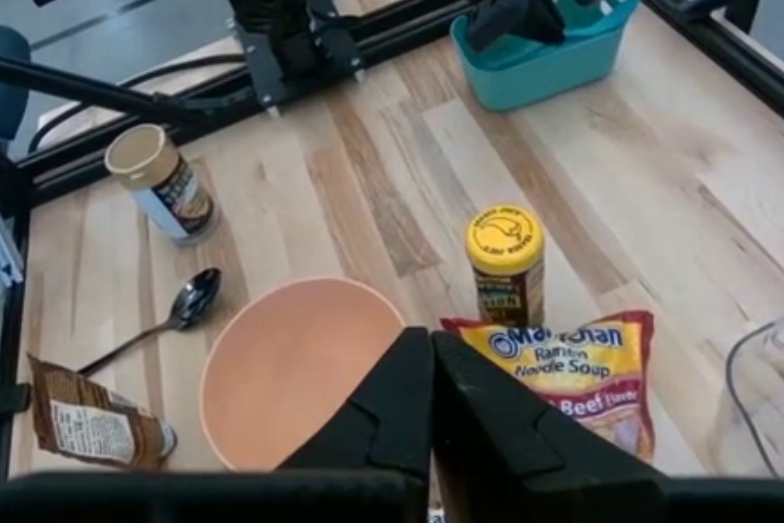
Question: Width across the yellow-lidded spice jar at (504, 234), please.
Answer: 0.044 m

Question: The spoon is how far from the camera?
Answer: 0.519 m

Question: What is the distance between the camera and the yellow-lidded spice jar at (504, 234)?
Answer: 0.373 m

